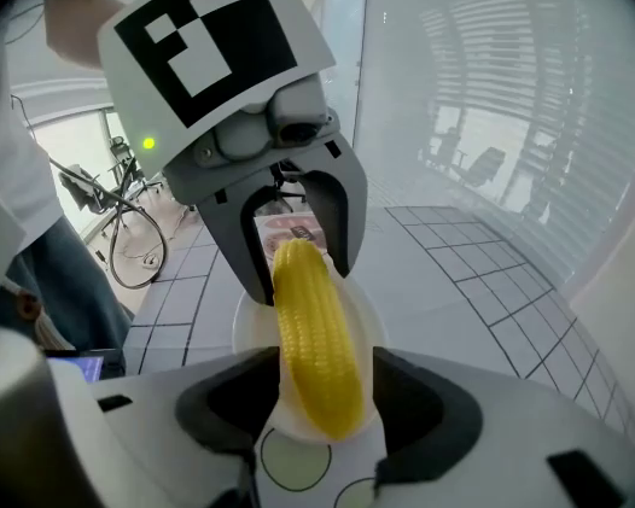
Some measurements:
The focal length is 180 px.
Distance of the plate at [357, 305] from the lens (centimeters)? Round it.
Around 16 cm.
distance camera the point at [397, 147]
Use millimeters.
Approximately 578 mm.
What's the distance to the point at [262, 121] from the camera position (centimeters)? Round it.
The depth is 9 cm.
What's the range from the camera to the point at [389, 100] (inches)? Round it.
Depth: 22 in.
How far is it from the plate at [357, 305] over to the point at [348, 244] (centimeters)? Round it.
Roughly 6 cm.
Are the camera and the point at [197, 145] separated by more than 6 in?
Nope.
